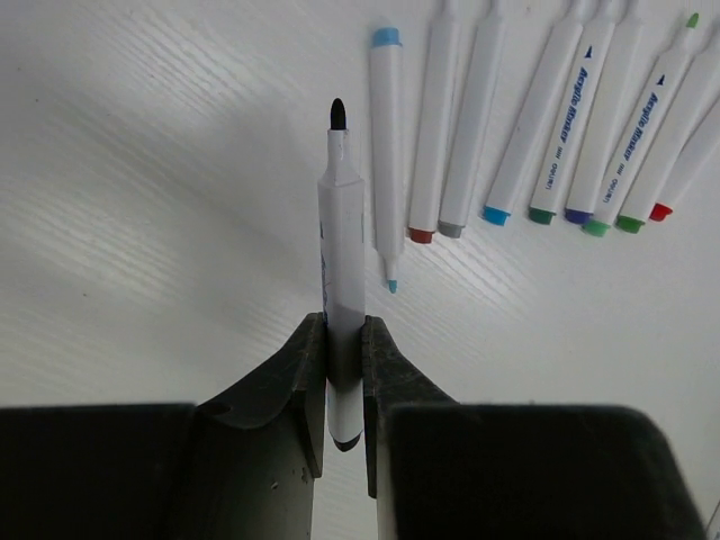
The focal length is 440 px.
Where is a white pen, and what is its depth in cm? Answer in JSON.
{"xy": [341, 186], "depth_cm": 11.6}
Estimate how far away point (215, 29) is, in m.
0.16
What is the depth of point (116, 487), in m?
0.03
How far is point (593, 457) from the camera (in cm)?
3.1
